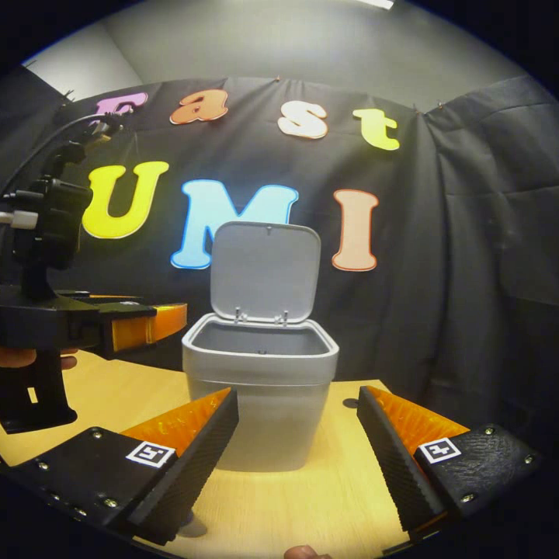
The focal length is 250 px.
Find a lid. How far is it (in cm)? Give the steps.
Pixel: (265, 253)
Edge pixels: (210, 269), (316, 275)
Apparent span = sqrt((316 - 210)^2 + (275 - 269)^2) = 106 px
Physical span ≈ 19.5 cm
Distance from the camera = focal length * physical span / apparent span = 250 * 19.5 / 106 = 46.0 cm
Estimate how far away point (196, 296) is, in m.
0.662
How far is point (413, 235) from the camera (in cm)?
79.5
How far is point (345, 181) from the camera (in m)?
0.742
